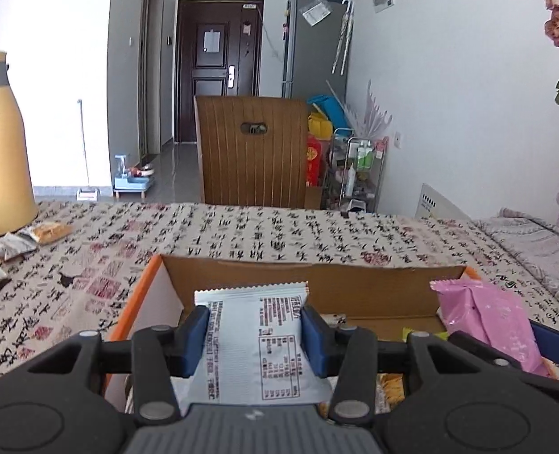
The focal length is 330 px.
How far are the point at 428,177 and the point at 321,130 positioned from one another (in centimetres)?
123.0

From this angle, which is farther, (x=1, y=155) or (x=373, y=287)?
(x=1, y=155)

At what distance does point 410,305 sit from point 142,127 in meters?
3.454

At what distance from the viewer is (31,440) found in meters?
0.038

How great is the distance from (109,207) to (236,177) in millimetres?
578

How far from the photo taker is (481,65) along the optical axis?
3.211ft

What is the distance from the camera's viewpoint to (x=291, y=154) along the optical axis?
3.699 feet

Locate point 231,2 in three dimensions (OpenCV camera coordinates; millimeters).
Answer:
(-587, -3023, 3727)

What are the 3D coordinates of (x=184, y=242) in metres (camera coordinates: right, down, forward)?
(-0.134, 0.022, 0.459)

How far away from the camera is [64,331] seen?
268mm

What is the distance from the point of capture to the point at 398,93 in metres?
1.747

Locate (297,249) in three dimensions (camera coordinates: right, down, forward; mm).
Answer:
(25, 31, 474)

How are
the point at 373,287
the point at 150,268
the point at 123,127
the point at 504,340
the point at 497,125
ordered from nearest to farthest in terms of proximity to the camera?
the point at 504,340 → the point at 150,268 → the point at 373,287 → the point at 497,125 → the point at 123,127

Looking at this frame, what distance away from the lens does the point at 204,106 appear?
0.990 m

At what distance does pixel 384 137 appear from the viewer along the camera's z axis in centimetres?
195.7

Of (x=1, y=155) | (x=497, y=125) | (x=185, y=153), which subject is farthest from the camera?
(x=185, y=153)

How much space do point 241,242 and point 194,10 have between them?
451.4 cm

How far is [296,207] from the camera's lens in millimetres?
1187

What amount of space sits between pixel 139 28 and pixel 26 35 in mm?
1144

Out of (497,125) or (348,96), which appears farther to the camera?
(348,96)

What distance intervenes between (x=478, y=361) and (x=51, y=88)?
2.987 m

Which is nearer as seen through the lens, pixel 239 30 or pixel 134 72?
pixel 134 72

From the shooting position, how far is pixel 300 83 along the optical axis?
2.728 meters
